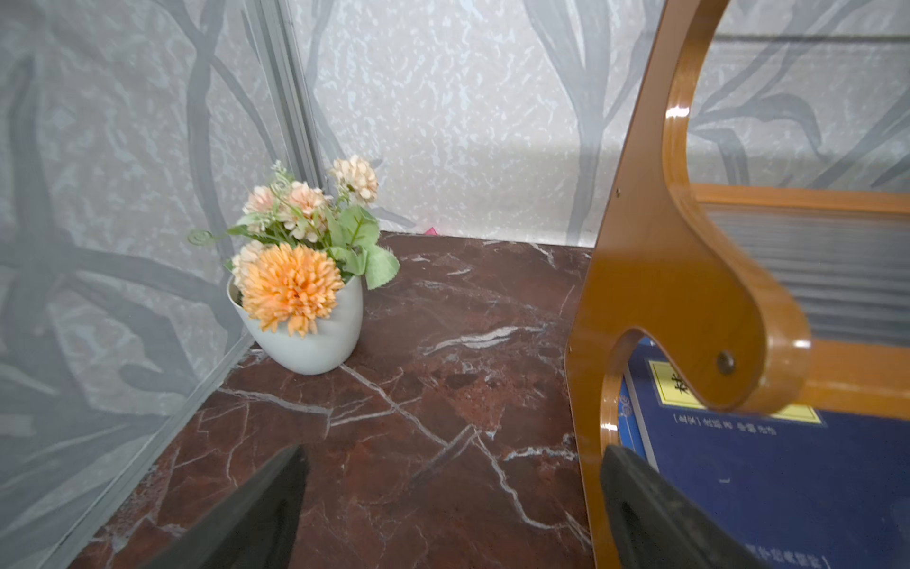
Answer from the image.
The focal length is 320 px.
Q1. If the photo is trimmed a little at a time from the top, which of the yellow label @ (674,392) or the dark blue book @ (797,479) gets cut off first?
A1. The yellow label

Q2. Quick one, camera's view: which side of the yellow label @ (674,392) is closer to the gripper, right or left?
A2. Left

